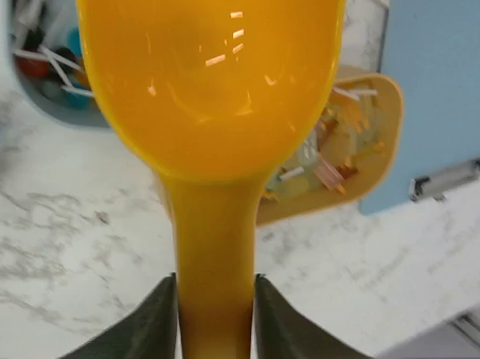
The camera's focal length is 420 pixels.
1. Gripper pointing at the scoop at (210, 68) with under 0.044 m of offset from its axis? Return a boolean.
False
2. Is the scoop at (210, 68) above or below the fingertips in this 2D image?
Above
